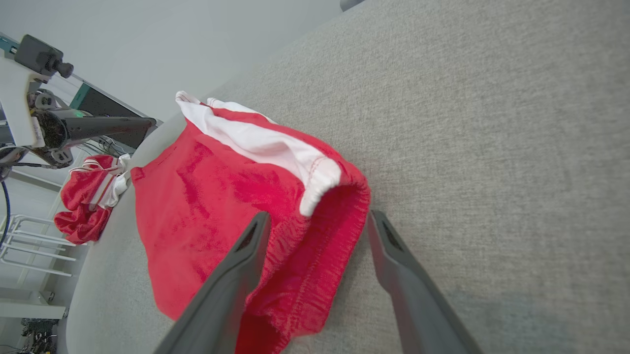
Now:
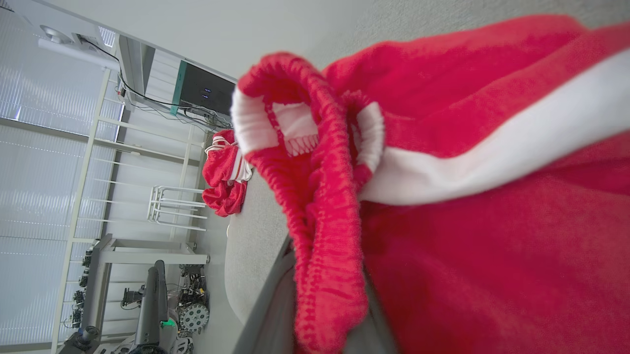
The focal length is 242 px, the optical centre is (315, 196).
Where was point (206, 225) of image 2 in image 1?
[73, 269]
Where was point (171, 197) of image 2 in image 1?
[31, 230]
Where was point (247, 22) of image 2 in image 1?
[157, 65]
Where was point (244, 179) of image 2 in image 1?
[109, 205]
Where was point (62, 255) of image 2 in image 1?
out of view
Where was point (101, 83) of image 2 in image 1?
out of view
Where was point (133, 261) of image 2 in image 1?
out of view
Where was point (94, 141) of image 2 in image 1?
out of view
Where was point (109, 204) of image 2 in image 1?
out of view
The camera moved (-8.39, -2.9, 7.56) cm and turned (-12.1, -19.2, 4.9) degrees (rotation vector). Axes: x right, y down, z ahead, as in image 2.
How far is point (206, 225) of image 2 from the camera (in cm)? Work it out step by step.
Same point in image 1: (73, 269)
Lens distortion: too large to triangulate
Estimated depth ≈ 243.4 cm
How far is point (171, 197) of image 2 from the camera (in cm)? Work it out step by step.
Same point in image 1: (31, 230)
Lens distortion: too large to triangulate
Estimated depth ≈ 234.6 cm
